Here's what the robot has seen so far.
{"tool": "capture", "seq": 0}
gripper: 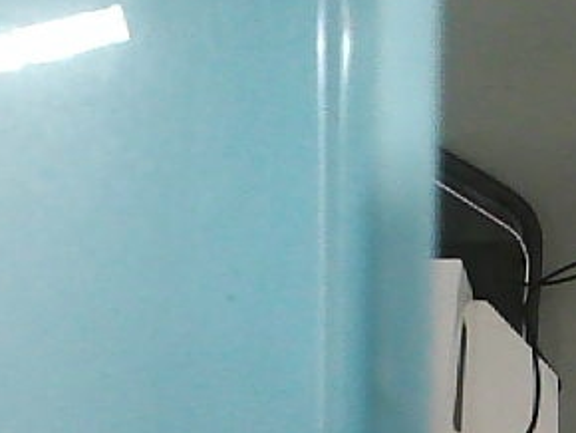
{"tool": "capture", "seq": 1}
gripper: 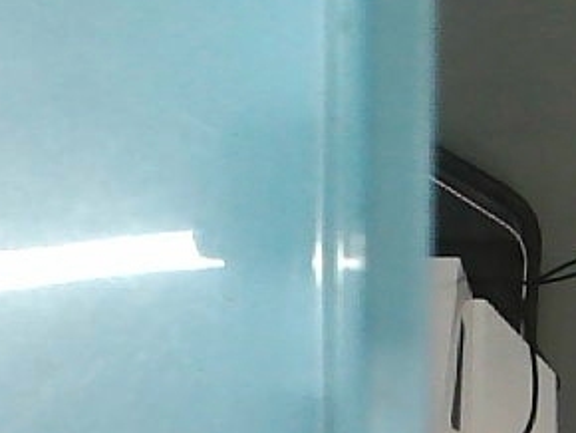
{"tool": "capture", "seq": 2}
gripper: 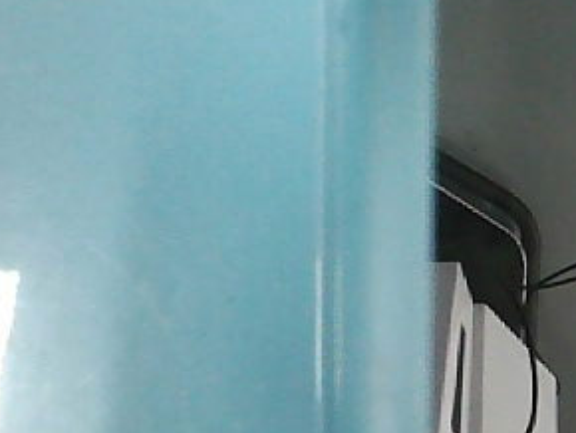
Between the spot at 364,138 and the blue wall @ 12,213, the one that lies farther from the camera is the blue wall @ 12,213.
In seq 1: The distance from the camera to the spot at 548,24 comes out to 0.981 m.
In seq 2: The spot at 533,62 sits 1.016 m from the camera.
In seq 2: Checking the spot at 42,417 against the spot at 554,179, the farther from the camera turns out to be the spot at 554,179.
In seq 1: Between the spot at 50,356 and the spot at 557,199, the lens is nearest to the spot at 50,356.
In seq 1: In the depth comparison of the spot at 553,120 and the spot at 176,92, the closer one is the spot at 176,92.
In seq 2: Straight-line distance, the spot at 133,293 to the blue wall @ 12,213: 0.023 m.
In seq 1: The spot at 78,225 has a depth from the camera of 0.169 m.
